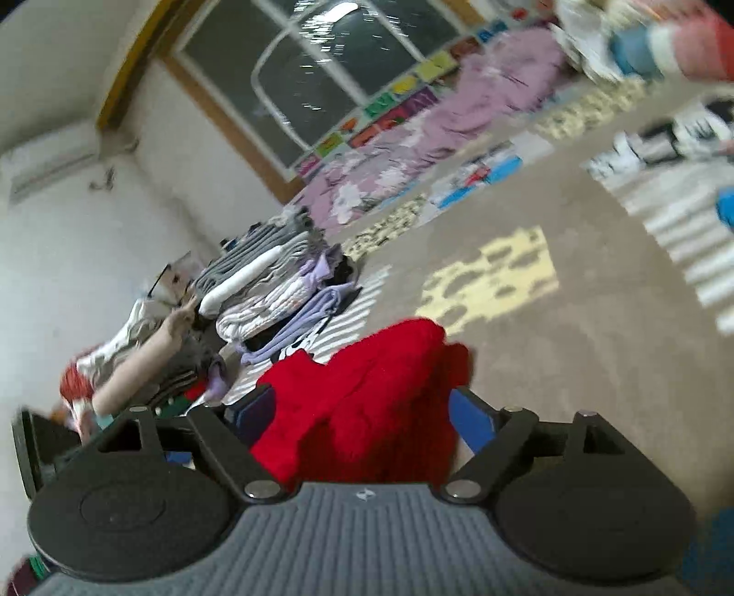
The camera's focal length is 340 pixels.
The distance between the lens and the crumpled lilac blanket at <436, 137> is 1.17m.
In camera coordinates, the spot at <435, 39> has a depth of 1.21m.
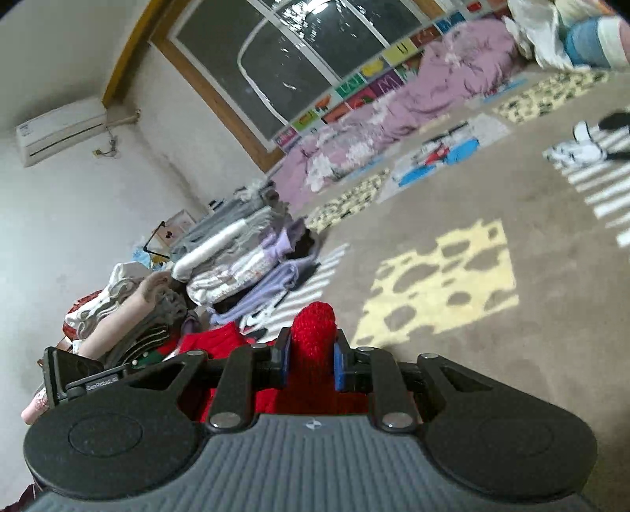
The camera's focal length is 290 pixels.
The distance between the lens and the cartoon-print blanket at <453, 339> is 0.16m.
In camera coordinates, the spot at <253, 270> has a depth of 0.50m.
